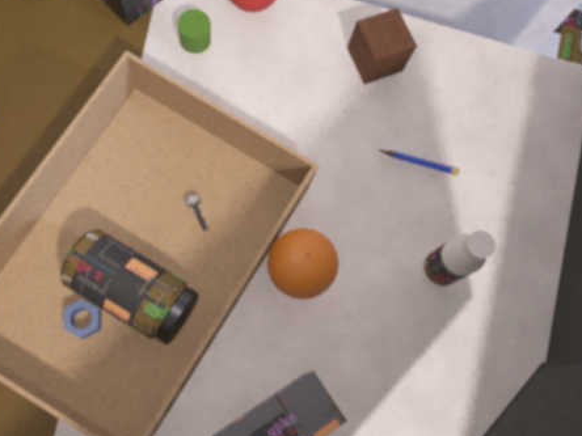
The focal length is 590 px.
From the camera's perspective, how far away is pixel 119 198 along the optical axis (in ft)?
2.344

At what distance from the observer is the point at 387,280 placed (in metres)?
0.728

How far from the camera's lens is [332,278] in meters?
0.662

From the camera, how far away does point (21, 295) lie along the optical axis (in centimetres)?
66.4

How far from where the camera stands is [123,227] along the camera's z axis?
0.704 metres

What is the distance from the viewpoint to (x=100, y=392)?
2.105 feet

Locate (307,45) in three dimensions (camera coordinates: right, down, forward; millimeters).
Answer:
(20, -227, 815)

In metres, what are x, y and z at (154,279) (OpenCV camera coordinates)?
(-0.147, 0.066, 0.618)

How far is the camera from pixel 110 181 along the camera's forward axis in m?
0.719

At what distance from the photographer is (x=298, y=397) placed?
603 millimetres

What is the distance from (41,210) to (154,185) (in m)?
0.136
